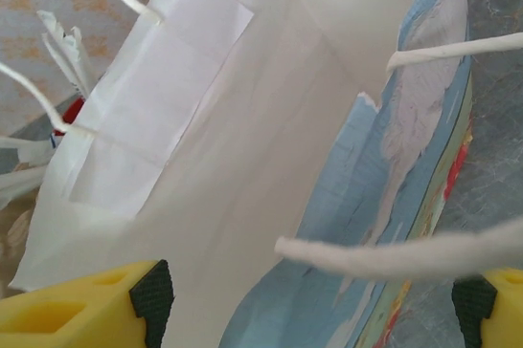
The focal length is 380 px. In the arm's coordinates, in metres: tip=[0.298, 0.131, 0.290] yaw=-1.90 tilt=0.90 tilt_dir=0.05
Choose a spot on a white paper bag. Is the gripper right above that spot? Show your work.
White paper bag: pixel (239, 101)
Where the gripper would land: (444, 277)
Offset right in the picture: about -0.083 m
Offset up in the picture: about 0.100 m
Picture right, in the arm's axes = (cos(yaw), sin(yaw)) = (cos(-1.90), sin(-1.90)) = (-0.323, -0.946)
Picture up, in the arm's axes = (-sin(yaw), cos(yaw)) = (0.946, -0.323)
Move = offset right * picture right + offset up * picture up = -0.083 * (-0.323, -0.946) + 0.100 * (0.946, -0.323) = (0.121, 0.046) m
New position = tip + move = (0.298, 0.131) + (0.121, 0.046) = (0.419, 0.177) m
Distance to move = sqrt(0.121^2 + 0.046^2) = 0.129 m
Lined up (within 0.02 m)? 0.129 >= 0.02, so no
